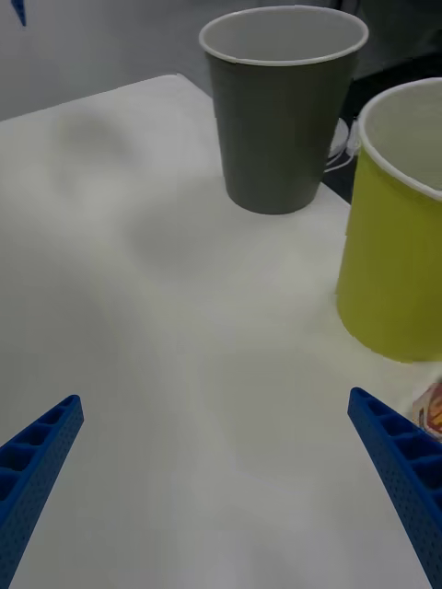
What distance is the green bin at pixel <397, 259> from the camera at? Use a full sentence.
The distance between the camera and the green bin at pixel <397, 259> comes out to 12.0 inches.
delta depth the spot at pixel <138, 264> vs the spot at pixel <186, 497>? Use a full sentence.
Compared with the spot at pixel <186, 497>, the spot at pixel <138, 264> is farther from the lens by 7.6 inches.
Need depth of the gray bin at pixel <277, 139> from the camera. Use a full sentence.
From where the picture was taken, the gray bin at pixel <277, 139> is about 18.0 inches away.
Depth estimate for the spot at pixel <114, 32>, please. Use a full sentence.
The spot at pixel <114, 32> is at a depth of 57.2 inches.
Find the depth of the spot at pixel <136, 332>. Use a full sentence.
The distance from the camera to the spot at pixel <136, 332> is 17.9 inches.
